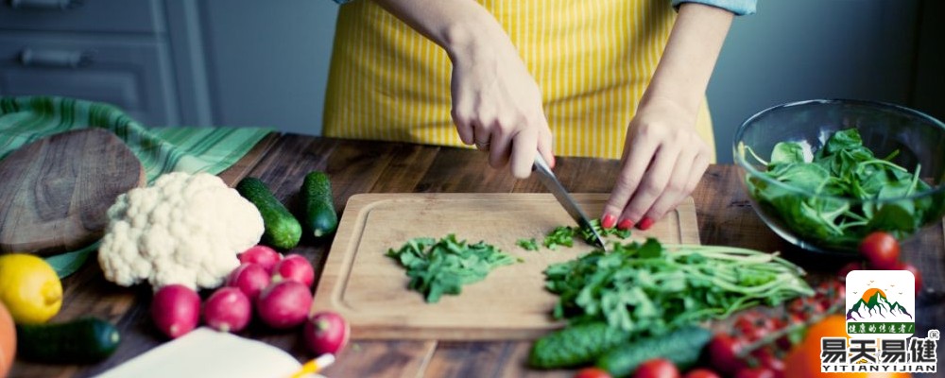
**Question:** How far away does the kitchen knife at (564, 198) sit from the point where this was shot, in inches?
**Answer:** 61.0

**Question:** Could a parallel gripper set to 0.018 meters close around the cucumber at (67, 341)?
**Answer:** nope

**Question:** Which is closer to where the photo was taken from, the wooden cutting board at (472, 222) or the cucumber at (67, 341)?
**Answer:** cucumber

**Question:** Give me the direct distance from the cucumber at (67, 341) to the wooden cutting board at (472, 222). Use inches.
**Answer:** 17.8

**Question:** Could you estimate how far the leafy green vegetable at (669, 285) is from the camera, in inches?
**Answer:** 53.1

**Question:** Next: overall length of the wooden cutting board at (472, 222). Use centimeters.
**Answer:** 38.2

